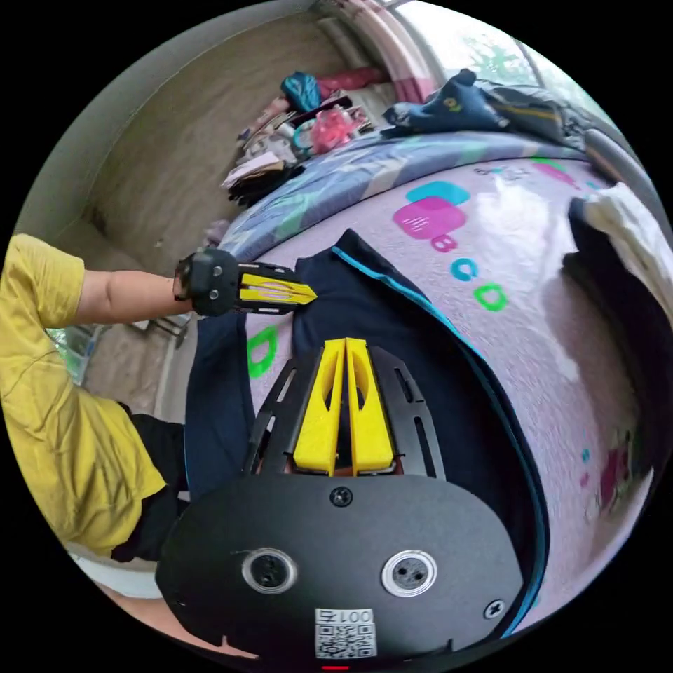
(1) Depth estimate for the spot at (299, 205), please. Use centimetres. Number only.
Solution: 46.0
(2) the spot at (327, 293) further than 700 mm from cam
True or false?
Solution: False.
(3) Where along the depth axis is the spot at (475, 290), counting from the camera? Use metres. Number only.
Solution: 0.206
